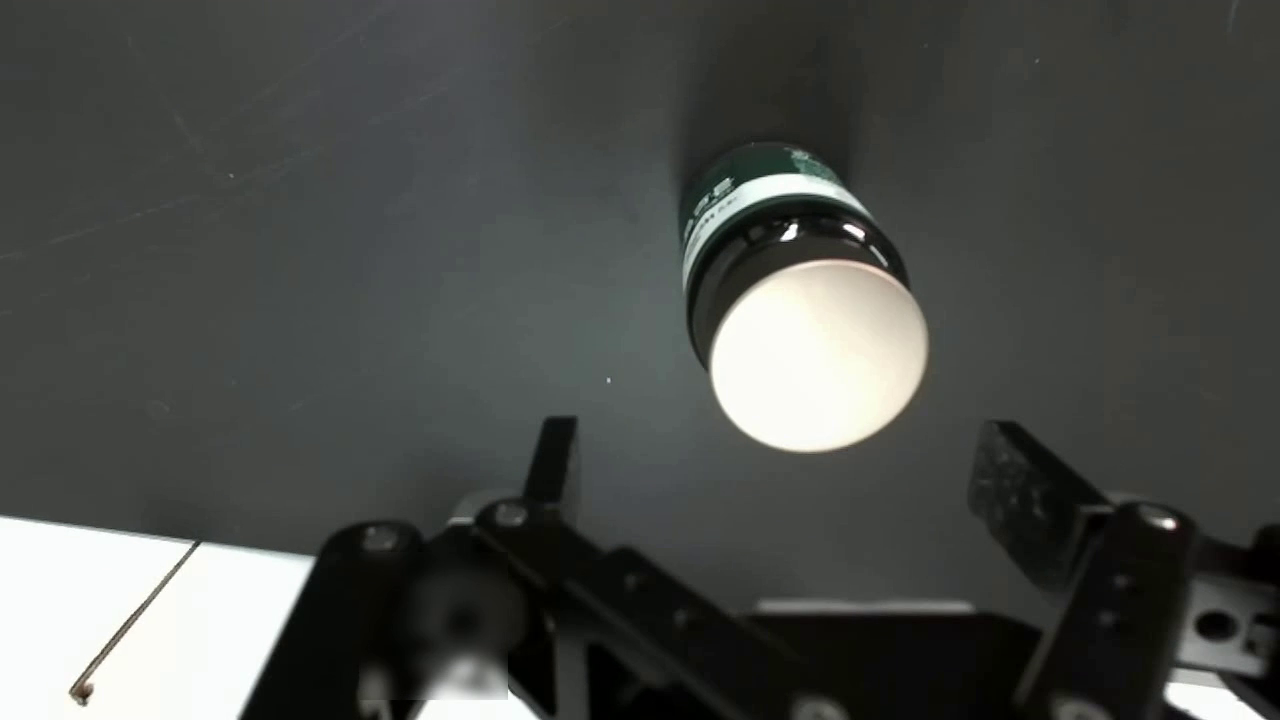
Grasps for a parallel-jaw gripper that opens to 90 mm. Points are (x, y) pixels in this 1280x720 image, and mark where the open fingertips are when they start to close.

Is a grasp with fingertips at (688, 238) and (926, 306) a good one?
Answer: Yes

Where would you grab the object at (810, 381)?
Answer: [[671, 352], [929, 253]]

